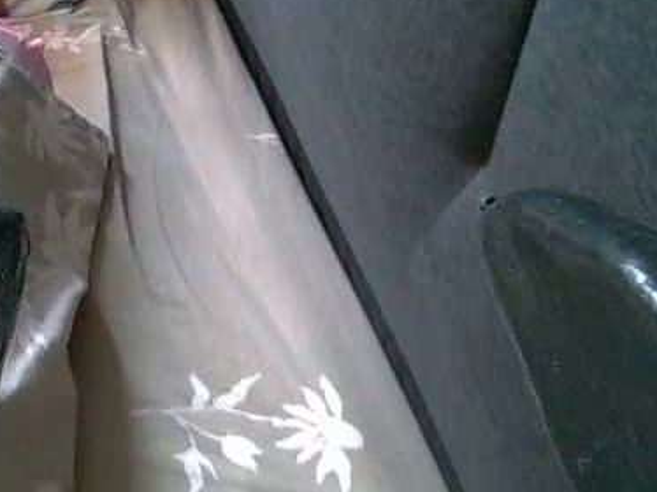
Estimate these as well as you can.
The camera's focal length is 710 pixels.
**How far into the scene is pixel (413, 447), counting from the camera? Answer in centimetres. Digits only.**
40.4

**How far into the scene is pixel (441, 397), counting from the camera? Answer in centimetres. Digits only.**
34.8

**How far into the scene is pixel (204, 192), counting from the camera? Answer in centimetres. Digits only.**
52.4

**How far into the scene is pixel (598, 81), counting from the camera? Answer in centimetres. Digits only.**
19.7

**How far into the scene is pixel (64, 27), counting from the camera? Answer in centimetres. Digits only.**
65.2

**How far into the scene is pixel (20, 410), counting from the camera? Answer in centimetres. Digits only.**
29.3

